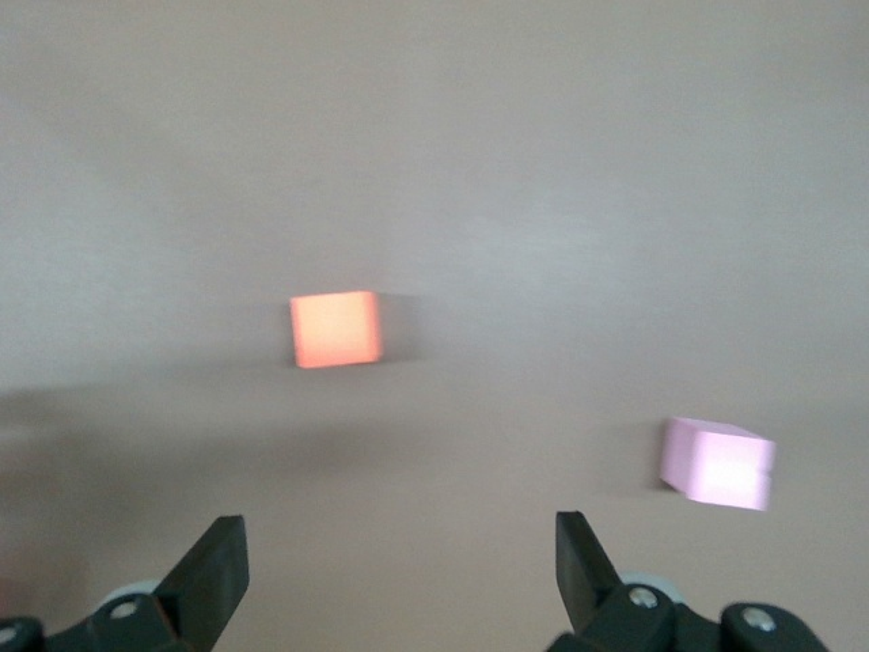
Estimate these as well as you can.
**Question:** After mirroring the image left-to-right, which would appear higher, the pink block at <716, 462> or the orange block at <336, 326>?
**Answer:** the orange block

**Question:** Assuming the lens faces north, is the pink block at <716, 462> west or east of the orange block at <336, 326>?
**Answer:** east

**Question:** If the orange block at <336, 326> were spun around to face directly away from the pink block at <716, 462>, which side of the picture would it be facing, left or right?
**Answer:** left

